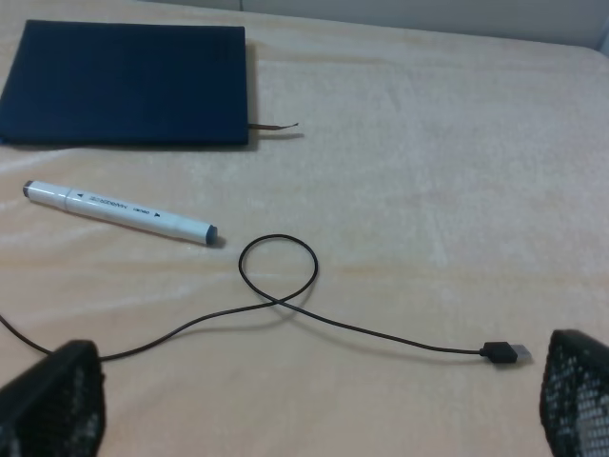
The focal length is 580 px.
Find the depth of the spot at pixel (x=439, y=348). 39.8 centimetres.
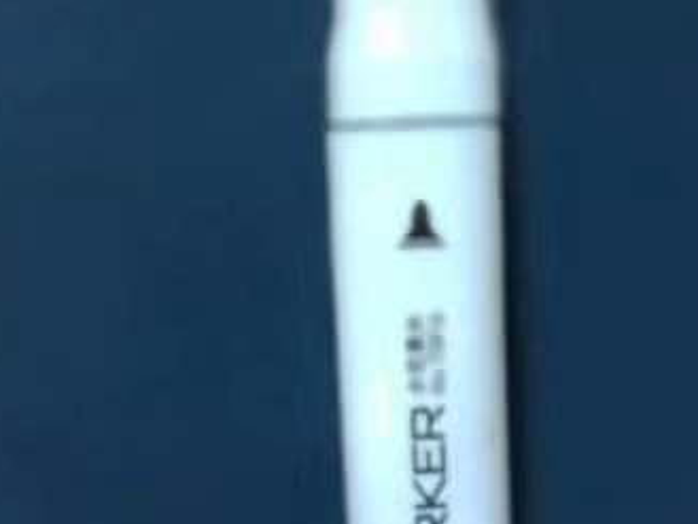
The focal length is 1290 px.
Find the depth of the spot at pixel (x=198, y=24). 13.2 centimetres.
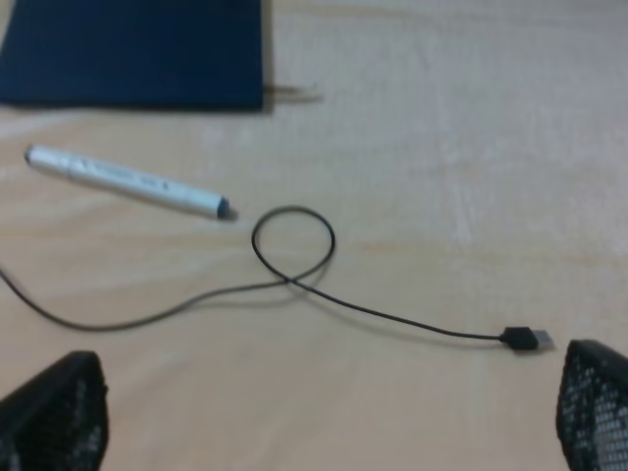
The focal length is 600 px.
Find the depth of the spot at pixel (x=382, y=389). 37.1 centimetres.
